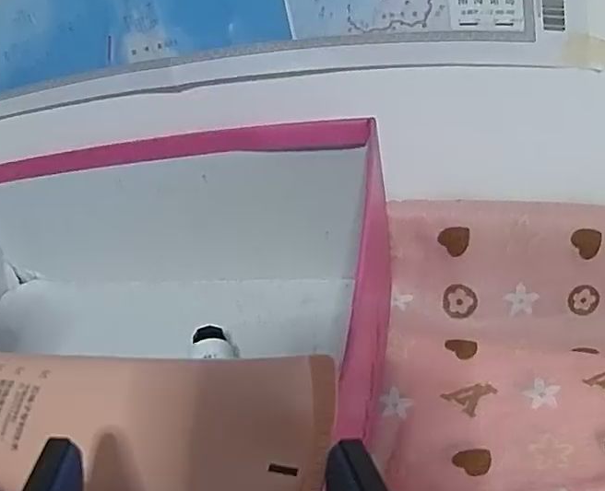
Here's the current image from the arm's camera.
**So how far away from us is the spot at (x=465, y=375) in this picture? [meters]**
Approximately 0.283 m.

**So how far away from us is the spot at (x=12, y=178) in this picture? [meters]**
Approximately 0.342 m.

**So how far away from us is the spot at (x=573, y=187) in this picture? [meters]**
Approximately 0.304 m.

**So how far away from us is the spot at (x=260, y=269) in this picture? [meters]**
Approximately 0.352 m.

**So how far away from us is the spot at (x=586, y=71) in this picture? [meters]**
Approximately 0.268 m.

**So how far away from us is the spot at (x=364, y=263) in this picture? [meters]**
Approximately 0.197 m.

